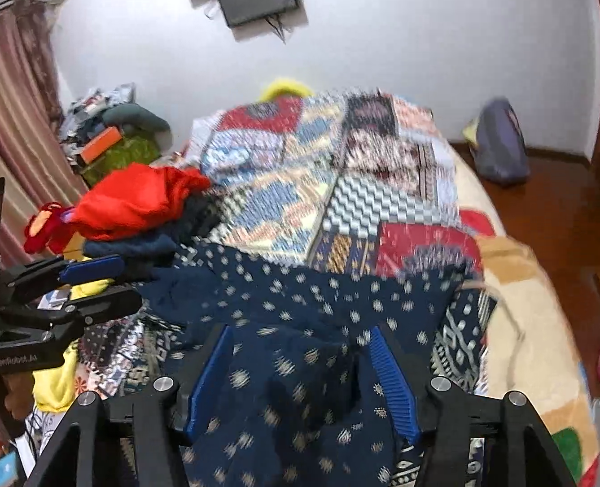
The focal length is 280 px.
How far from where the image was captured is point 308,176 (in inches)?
20.17

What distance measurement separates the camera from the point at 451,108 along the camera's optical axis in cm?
126.8

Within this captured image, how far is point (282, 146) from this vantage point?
2.362 ft

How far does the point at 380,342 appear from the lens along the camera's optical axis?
0.326 ft

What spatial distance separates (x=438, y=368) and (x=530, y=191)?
1.422 meters

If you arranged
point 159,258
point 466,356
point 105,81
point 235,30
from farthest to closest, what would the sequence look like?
point 105,81
point 235,30
point 159,258
point 466,356

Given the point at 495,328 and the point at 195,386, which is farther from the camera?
the point at 495,328

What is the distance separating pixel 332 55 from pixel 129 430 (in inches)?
62.38

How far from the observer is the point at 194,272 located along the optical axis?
1.284 feet

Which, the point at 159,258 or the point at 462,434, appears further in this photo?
the point at 159,258

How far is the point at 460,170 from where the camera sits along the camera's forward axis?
54.0 centimetres

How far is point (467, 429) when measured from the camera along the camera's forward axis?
4.8 cm

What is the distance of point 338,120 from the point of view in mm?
677

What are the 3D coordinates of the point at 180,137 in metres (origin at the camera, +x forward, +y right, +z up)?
(1.727, -0.838, 0.757)

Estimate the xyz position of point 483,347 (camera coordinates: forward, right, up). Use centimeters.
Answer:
(23.5, 19.8, -10.9)

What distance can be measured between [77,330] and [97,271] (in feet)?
0.259

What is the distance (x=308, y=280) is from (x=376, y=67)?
1387 millimetres

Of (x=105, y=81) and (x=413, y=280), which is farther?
(x=105, y=81)

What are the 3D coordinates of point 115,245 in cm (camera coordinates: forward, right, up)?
(43.0, -34.0, 0.1)

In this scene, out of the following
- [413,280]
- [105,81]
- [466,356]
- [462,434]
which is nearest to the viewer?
[462,434]

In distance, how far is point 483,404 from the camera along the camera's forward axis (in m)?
0.058

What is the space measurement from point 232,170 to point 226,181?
0.118 feet

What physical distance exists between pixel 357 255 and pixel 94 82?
226.9 cm
